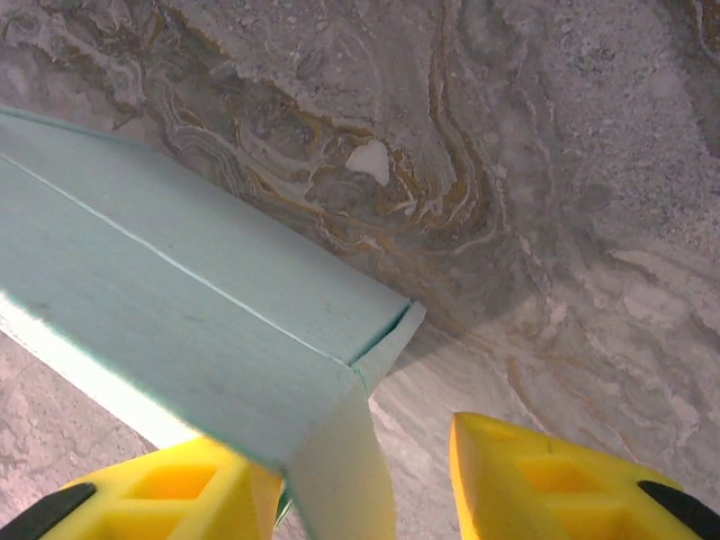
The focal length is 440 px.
point (25,90) depth (m):
0.235
distance camera to point (372,69) (m):
0.204
est. distance point (684,268) to point (25,90) (m):
0.332
depth at point (335,162) (m):
0.203
less depth (point (59,39) vs point (631,183)):
point (631,183)
